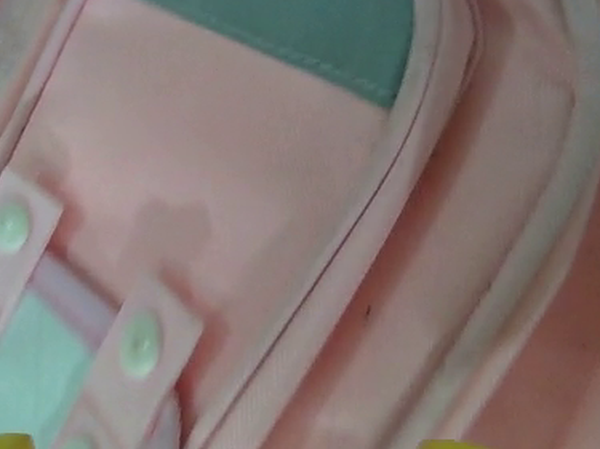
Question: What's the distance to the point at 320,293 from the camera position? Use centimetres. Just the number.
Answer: 11.2

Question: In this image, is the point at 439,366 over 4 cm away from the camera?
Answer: Yes

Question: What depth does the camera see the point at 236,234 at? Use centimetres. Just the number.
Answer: 12.5

